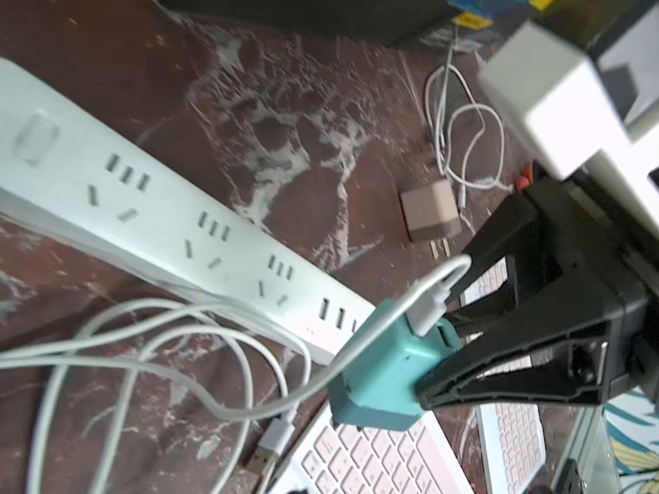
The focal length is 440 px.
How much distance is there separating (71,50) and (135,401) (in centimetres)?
14.8

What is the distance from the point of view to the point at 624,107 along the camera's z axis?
0.102 meters

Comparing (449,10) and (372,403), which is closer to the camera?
(372,403)

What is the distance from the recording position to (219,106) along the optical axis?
0.882ft

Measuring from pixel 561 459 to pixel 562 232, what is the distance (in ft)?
1.794

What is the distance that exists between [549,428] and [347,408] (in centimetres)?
50.3

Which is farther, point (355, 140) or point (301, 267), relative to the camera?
point (355, 140)

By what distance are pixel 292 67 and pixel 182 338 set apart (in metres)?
0.180

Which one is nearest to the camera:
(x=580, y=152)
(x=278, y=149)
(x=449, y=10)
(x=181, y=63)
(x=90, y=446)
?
(x=580, y=152)

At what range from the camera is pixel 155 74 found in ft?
0.806

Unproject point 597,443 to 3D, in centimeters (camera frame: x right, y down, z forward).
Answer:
(45.7, 31.6, 67.2)

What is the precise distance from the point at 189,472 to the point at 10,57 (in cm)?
18.3

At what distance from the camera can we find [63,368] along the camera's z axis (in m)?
0.196

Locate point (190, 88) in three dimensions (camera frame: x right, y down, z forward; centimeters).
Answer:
(-7.1, -8.0, 25.8)

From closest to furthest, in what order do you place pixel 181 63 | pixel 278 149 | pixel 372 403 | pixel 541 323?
1. pixel 541 323
2. pixel 372 403
3. pixel 181 63
4. pixel 278 149

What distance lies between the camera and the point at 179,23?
0.259m

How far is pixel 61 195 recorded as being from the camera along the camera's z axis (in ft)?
0.612

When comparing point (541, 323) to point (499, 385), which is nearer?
point (541, 323)

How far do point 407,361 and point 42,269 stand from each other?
15.0cm

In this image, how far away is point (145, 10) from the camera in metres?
0.248

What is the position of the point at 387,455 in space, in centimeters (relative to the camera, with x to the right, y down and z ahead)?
(4.4, 14.1, 31.3)

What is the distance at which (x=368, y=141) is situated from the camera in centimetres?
35.9

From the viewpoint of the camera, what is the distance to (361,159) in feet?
1.145
